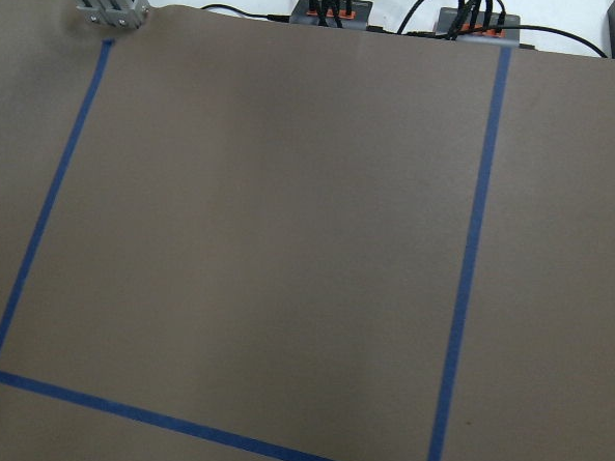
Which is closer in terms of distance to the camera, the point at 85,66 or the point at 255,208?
the point at 255,208

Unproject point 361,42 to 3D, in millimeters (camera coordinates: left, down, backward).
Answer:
(-54, -188, -482)

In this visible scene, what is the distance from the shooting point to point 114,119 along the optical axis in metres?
0.48

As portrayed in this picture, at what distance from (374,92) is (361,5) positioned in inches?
6.92

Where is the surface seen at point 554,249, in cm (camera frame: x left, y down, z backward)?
(-20.9, 1.6, -40.9)

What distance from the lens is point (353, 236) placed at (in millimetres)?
429

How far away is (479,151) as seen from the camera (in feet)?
1.44

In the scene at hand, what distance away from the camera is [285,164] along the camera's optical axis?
45.4 cm

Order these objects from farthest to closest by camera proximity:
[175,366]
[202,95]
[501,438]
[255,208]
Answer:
[202,95], [255,208], [175,366], [501,438]

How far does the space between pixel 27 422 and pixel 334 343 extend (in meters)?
0.28

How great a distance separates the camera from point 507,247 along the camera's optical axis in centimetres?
41.3

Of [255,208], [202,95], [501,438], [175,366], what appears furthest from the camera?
[202,95]

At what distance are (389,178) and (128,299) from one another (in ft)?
0.86

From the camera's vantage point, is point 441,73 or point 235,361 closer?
point 235,361

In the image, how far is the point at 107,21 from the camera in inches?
19.99

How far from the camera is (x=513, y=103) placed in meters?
0.45

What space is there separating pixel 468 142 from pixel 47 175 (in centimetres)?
41.0

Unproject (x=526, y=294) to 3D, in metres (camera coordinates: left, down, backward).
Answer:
(-0.182, 0.054, -0.401)

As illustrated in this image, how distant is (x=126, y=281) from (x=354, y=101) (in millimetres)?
274

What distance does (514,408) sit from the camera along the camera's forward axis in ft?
1.24

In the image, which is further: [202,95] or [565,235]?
[202,95]

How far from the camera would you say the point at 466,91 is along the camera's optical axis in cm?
45.7

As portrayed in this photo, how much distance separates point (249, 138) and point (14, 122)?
0.25 metres
